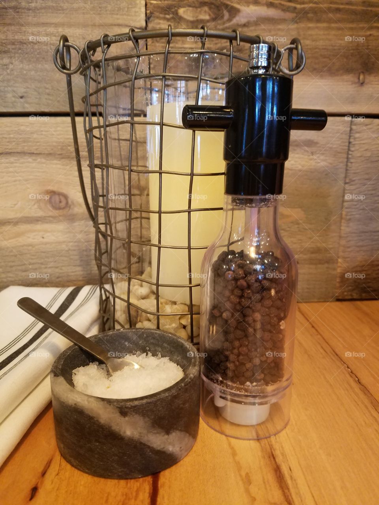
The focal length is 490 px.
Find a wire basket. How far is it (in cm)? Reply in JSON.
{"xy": [152, 167], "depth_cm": 41.7}
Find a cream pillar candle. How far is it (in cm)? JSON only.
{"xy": [180, 198], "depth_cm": 40.9}
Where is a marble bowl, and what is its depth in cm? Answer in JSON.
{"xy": [127, 418], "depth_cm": 30.8}
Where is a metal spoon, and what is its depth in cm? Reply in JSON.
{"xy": [74, 335], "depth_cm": 36.9}
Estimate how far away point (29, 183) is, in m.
0.541
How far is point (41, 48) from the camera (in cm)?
50.1
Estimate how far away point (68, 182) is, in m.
0.547
